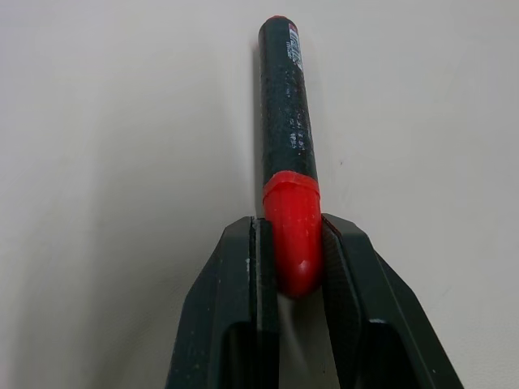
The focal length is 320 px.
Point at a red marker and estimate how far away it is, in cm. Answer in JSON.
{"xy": [290, 186], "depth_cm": 8.9}
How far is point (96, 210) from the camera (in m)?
0.10
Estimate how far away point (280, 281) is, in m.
0.08
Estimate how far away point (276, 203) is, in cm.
8.8
